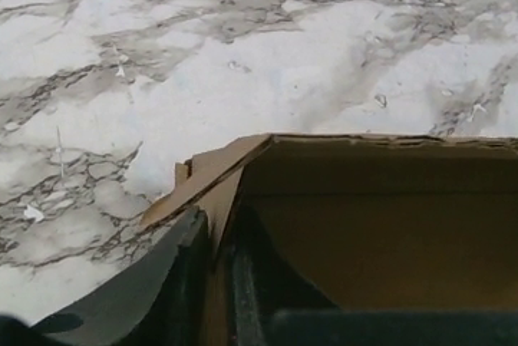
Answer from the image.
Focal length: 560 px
**Question:** Compared with the jaws, is the box at <393, 223> on the left or the right?
**Answer:** For alignment with the box at <393, 223>, the direction of travel is right.

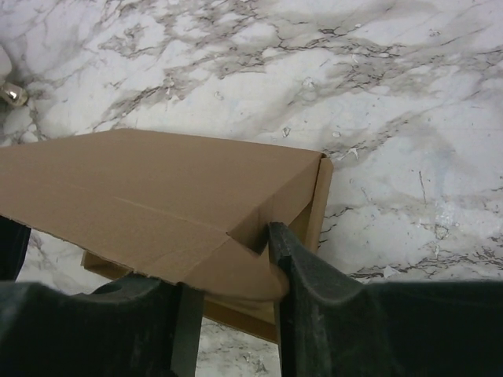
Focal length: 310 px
**Question:** Compared with the jaws, is the plain brown cardboard paper box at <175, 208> on the left or the right?
**Answer:** For alignment with the plain brown cardboard paper box, the direction of travel is left.

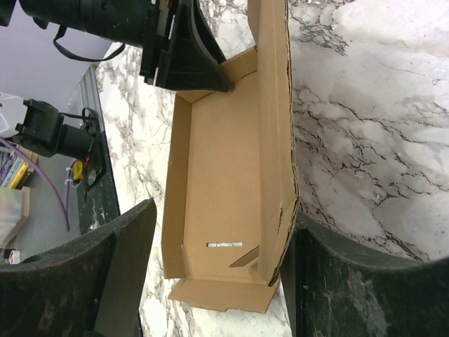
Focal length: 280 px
**Question:** Compared with the jaws, is the box at <233, 191> on the left or the right?
**Answer:** For alignment with the box at <233, 191>, the direction of travel is right.

